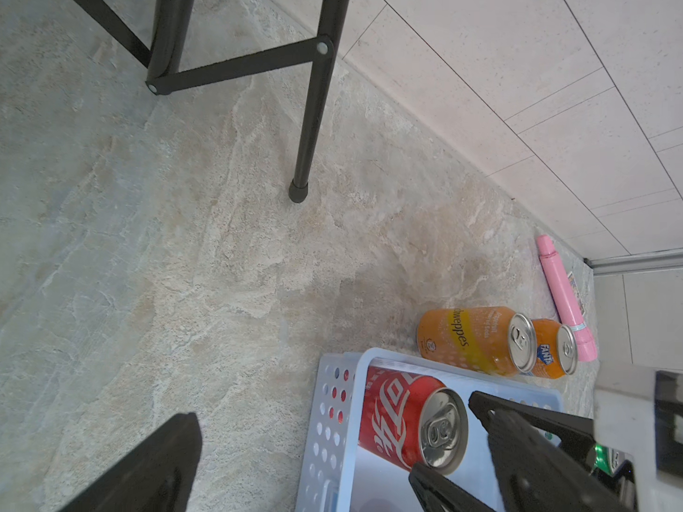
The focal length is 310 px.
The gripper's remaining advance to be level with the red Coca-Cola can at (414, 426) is 3 inches.
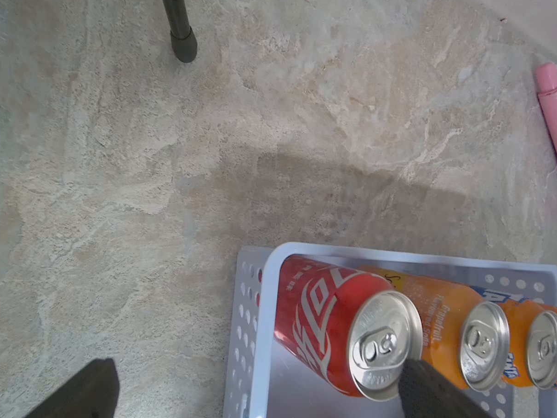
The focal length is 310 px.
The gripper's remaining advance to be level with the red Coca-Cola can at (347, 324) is 2 inches.
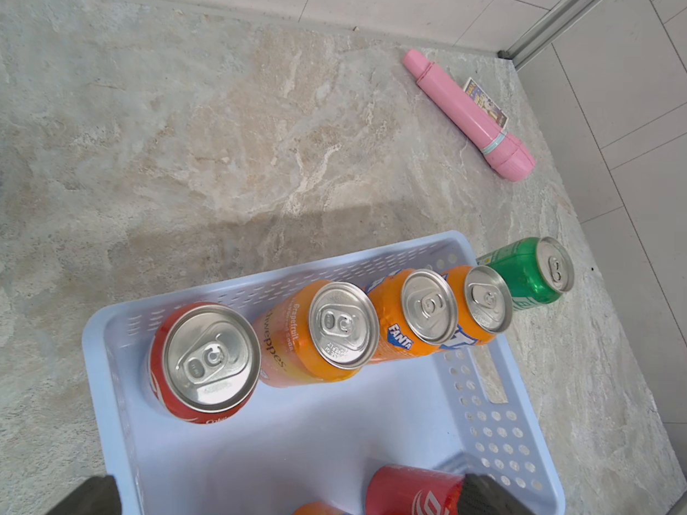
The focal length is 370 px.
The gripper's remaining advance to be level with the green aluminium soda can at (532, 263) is 10 inches.
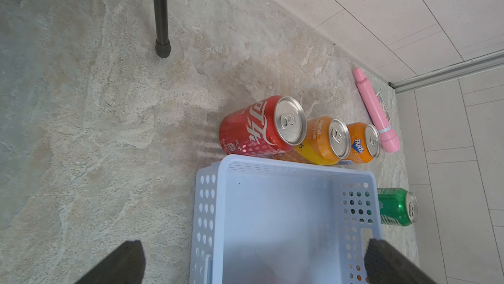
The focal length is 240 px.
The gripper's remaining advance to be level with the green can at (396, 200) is 10 inches.
